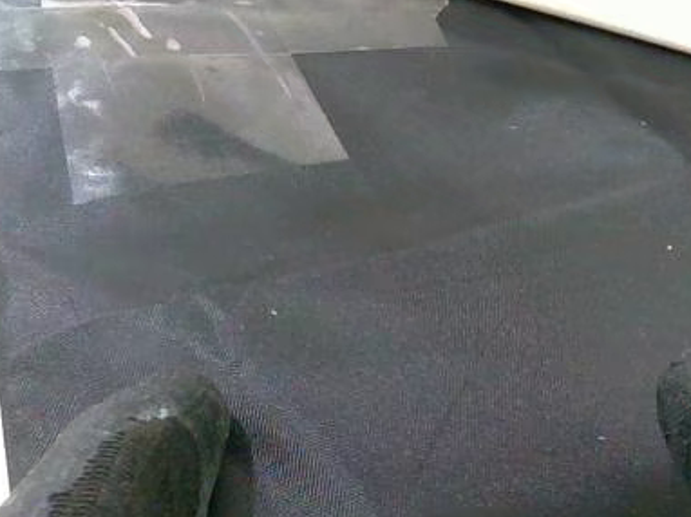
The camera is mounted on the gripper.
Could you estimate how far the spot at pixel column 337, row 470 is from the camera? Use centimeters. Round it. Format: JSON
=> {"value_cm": 10}
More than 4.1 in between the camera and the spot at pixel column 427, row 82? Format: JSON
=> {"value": true}
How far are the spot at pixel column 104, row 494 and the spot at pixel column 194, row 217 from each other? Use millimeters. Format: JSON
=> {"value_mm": 81}
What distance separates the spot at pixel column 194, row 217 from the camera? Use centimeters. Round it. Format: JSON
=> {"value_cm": 14}
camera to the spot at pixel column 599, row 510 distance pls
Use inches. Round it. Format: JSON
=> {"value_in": 4}
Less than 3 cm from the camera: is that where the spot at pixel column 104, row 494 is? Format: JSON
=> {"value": false}
